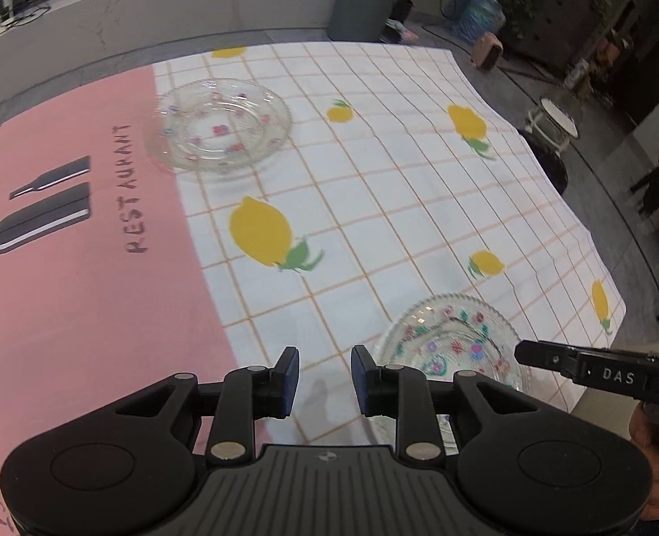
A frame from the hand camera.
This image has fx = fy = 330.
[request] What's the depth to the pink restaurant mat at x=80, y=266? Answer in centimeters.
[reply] 20.6 centimeters.
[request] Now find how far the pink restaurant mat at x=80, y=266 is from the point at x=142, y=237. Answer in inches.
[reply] 2.3 inches.
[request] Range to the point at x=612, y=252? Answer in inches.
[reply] 46.0 inches.
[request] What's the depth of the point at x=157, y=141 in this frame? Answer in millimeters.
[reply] 276 millimeters.
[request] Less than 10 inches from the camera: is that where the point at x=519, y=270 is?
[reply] No.
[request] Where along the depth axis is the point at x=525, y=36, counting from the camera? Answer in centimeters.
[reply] 169.7 centimeters.
